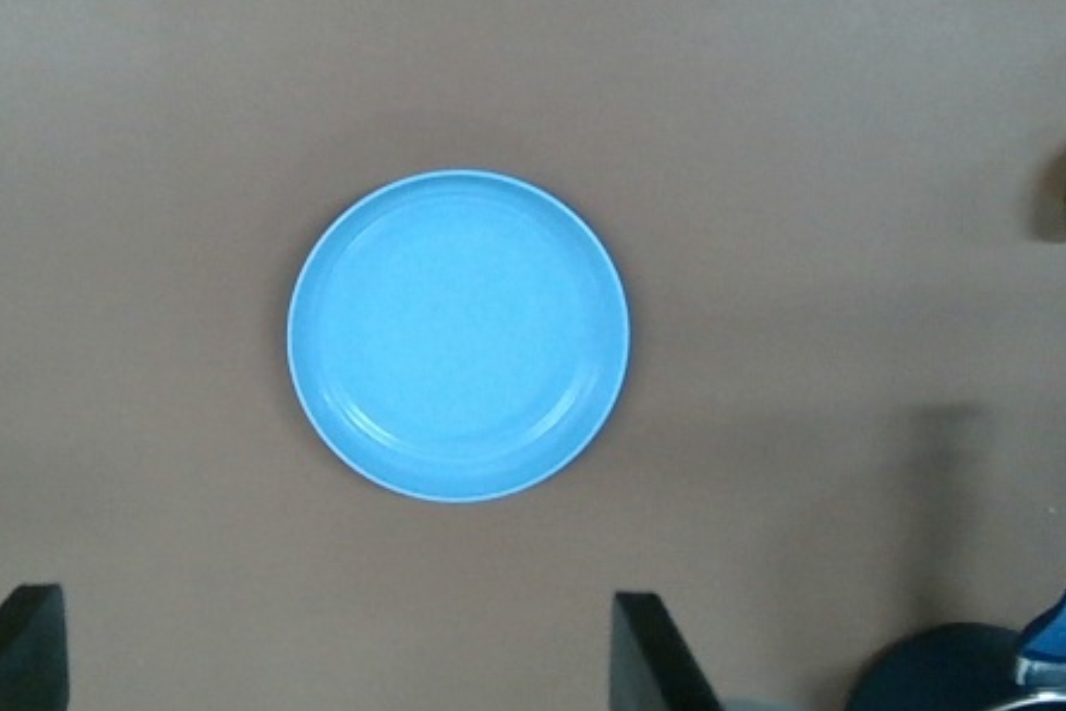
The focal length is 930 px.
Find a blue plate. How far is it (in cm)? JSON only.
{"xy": [458, 333], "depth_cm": 55.6}
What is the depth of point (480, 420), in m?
0.56
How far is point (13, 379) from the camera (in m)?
0.57
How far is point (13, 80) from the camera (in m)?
0.54
